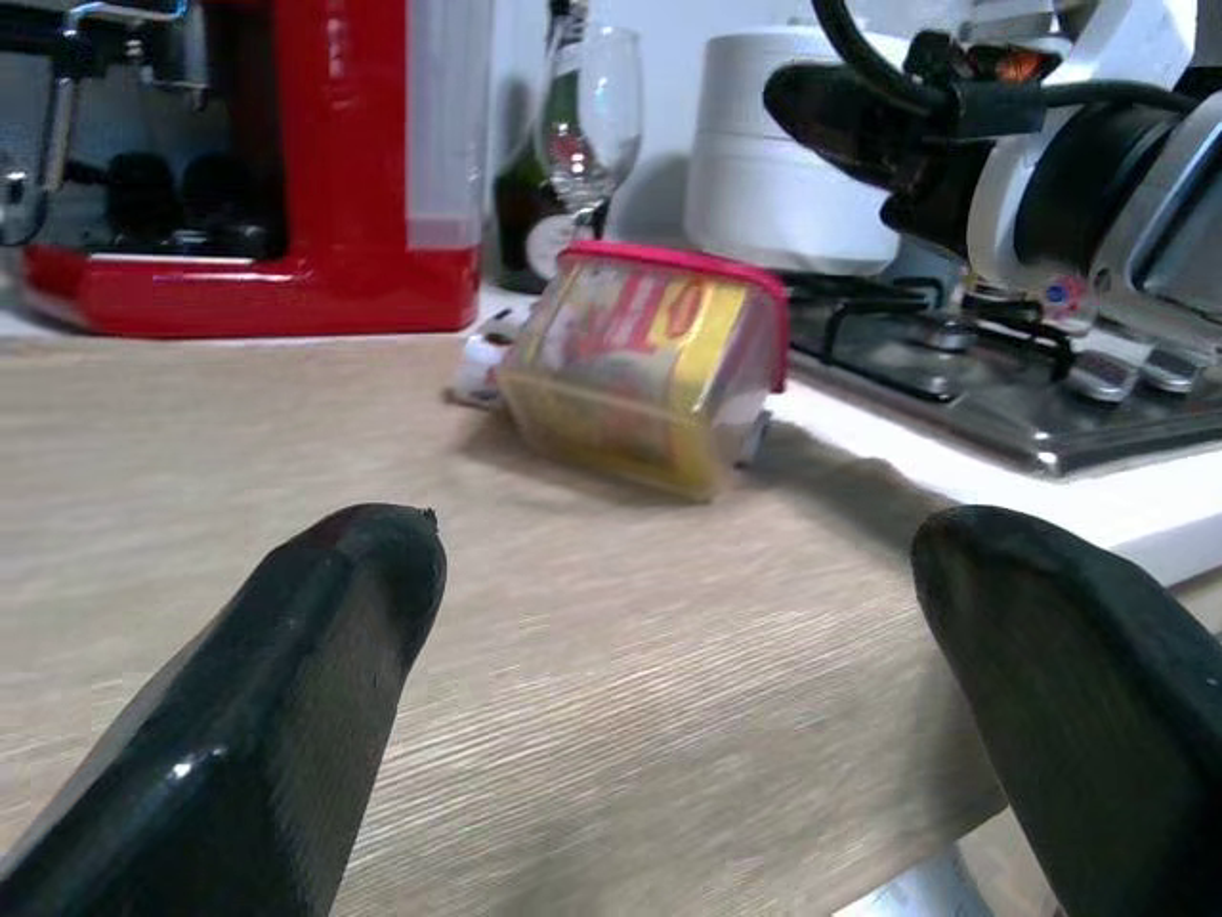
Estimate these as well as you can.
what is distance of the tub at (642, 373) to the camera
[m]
roughly 0.26 meters
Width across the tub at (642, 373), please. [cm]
roughly 10 centimeters
